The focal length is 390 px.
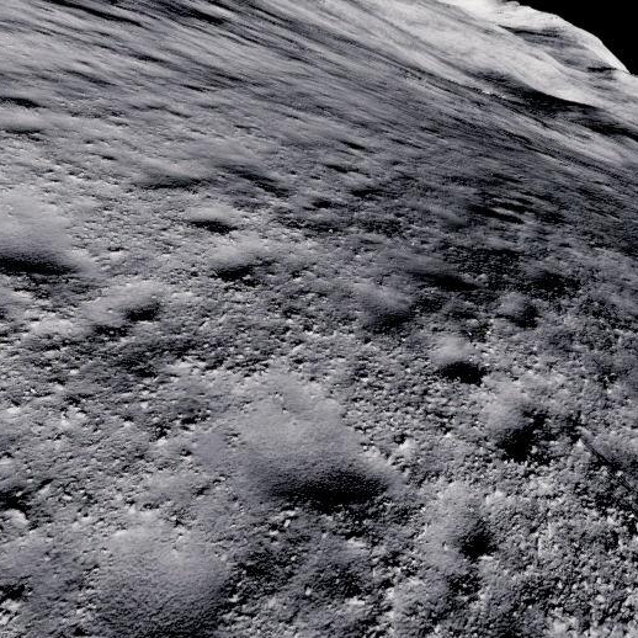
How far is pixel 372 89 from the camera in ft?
53.8

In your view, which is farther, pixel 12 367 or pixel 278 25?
pixel 278 25

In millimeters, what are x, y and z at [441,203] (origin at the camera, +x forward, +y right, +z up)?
(9167, 2887, 2712)

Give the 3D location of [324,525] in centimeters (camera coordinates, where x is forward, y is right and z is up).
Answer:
(343, 5, -178)

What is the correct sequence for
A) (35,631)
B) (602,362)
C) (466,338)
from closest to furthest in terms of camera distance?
(35,631) < (466,338) < (602,362)

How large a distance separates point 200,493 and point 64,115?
6910 mm

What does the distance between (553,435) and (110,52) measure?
39.4 ft

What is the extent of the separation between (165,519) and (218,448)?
699mm

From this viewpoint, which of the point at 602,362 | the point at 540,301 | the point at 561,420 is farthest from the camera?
the point at 540,301

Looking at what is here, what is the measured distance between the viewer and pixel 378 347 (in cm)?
501

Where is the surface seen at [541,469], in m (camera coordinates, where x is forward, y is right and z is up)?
(4.35, 2.48, -1.68)

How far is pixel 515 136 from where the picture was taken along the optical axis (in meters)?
20.1

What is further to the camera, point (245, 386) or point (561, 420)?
point (561, 420)

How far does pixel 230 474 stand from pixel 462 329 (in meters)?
3.80

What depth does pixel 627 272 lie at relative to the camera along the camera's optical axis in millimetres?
9290

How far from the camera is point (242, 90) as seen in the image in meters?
10.7

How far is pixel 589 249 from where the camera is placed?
964 cm

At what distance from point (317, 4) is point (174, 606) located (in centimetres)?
8018

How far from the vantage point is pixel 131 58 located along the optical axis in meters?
9.66

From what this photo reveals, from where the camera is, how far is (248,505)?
337 centimetres

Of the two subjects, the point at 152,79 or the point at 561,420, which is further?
the point at 152,79

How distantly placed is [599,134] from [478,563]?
50.9 metres

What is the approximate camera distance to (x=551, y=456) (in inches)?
178
